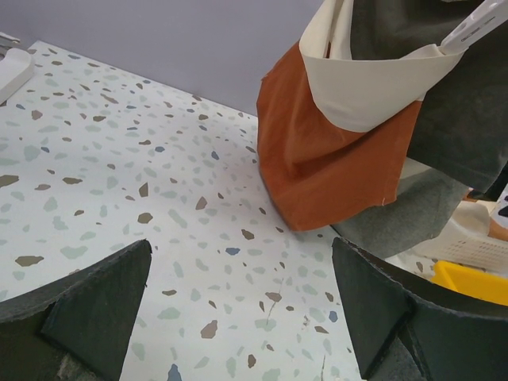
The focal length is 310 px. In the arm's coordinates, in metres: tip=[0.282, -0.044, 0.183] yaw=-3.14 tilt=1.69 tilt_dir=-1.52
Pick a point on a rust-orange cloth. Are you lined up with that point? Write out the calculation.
Rust-orange cloth: at (325, 172)
Going straight down, the gripper lands at: (160, 372)
Error right in the picture ≈ 0.128 m
Error up in the picture ≈ 0.204 m
Picture right, in the arm's axes = (cos(yaw), sin(yaw)) = (cos(-3.14), sin(-3.14)) = (-1.000, -0.002)
Picture up, in the arm's axes = (-sin(yaw), cos(yaw)) = (0.002, -1.000)
Move = error right × picture right + error up × picture up = 0.128 × (-1.000, -0.002) + 0.204 × (0.002, -1.000) = (-0.128, -0.204) m
Goal = tip + move = (0.282, -0.044) + (-0.128, -0.204) = (0.154, -0.248) m
Distance to move = √((-0.128)² + (-0.204)²) = 0.241 m
Lined up (within 0.02 m)? 0.241 ≥ 0.02, so no
